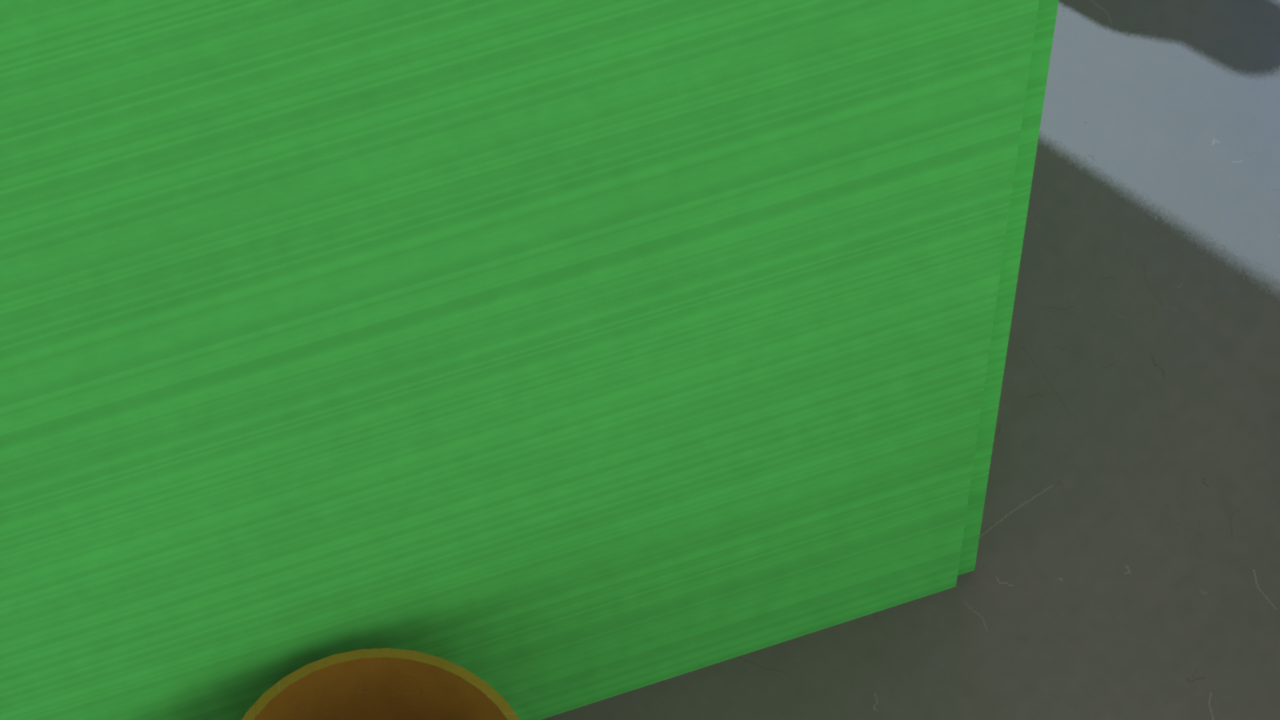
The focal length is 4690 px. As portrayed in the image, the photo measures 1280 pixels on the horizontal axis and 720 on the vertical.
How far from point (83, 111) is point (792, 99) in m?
0.20

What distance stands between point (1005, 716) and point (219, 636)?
0.26m

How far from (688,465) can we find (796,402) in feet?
0.12

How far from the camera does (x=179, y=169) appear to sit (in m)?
1.14

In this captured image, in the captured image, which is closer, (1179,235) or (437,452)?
(437,452)

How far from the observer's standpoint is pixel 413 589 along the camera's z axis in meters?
1.35

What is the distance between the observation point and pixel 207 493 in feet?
4.16

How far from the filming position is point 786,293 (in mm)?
1292

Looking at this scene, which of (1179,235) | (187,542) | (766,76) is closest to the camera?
(766,76)

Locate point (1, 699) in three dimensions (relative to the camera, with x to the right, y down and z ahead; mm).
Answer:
(-179, 95, 1313)

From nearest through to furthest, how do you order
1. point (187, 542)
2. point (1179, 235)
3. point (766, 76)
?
point (766, 76)
point (187, 542)
point (1179, 235)

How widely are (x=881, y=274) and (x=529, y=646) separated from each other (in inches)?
6.96

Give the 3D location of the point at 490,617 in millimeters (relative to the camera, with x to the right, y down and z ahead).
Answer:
(-44, 76, 1376)

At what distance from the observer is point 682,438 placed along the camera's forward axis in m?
1.33

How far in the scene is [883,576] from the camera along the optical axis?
1445 millimetres

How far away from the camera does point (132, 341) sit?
1.20 m

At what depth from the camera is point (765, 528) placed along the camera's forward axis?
139.4 cm

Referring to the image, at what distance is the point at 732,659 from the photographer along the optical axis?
1.45 metres

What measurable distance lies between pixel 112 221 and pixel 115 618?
0.18m

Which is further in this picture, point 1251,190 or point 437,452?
point 1251,190

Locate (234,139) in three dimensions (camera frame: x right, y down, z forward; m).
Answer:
(-0.099, -0.054, 1.143)

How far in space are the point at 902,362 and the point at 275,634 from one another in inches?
7.70

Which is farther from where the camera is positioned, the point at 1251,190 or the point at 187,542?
the point at 1251,190
